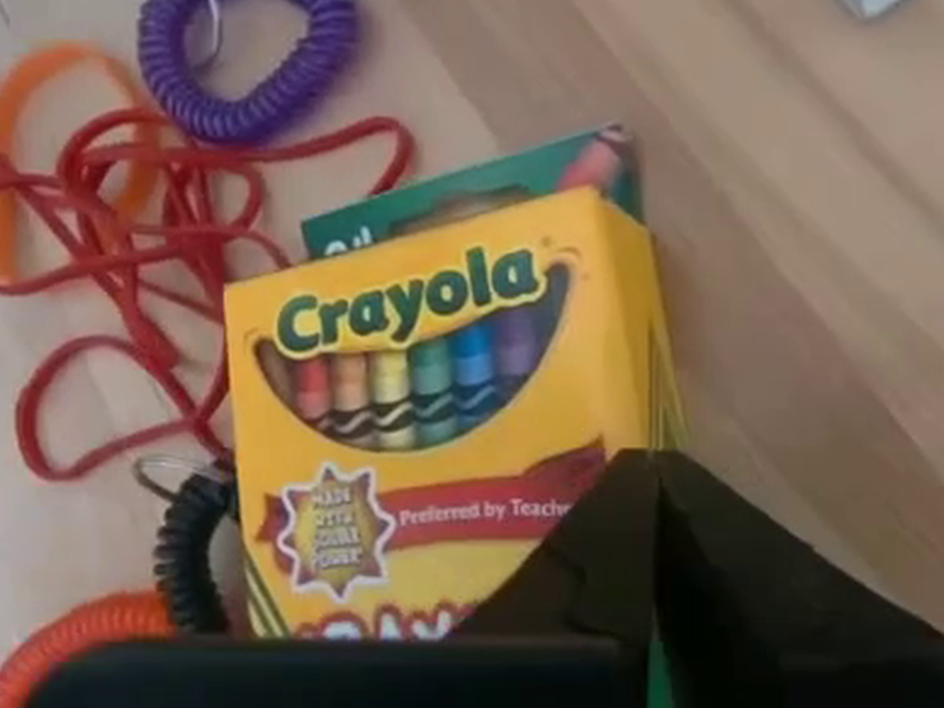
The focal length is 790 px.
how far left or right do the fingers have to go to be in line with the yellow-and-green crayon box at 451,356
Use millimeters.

31 millimeters left.

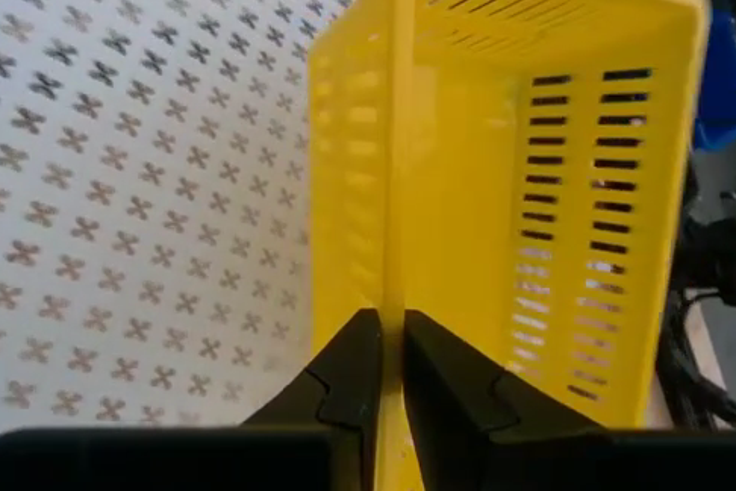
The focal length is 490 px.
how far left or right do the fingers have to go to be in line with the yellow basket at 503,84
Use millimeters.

57 millimeters right.

